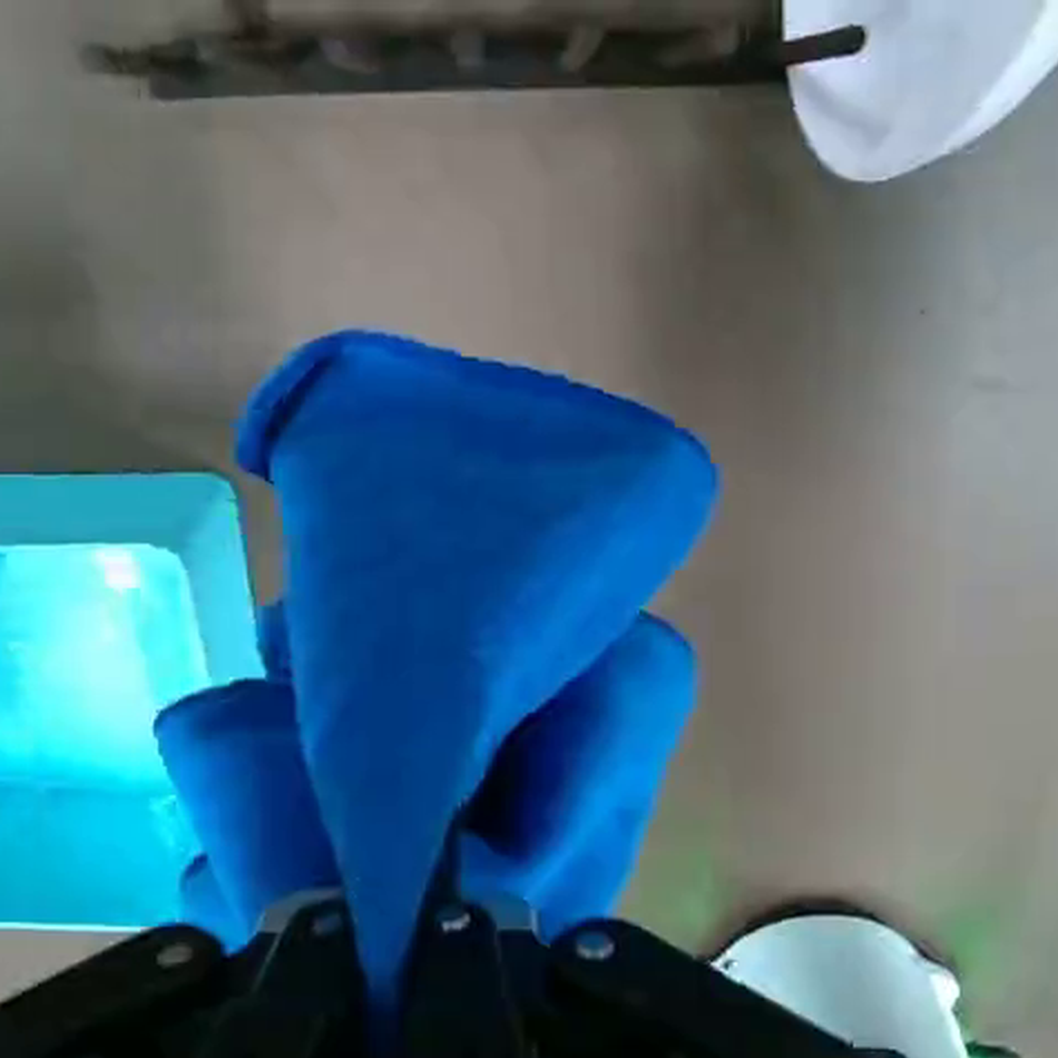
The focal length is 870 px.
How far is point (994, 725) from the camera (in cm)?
50.0
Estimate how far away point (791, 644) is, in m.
0.48
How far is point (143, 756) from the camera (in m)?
0.54
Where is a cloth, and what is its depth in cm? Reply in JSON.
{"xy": [488, 517], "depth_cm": 14.9}
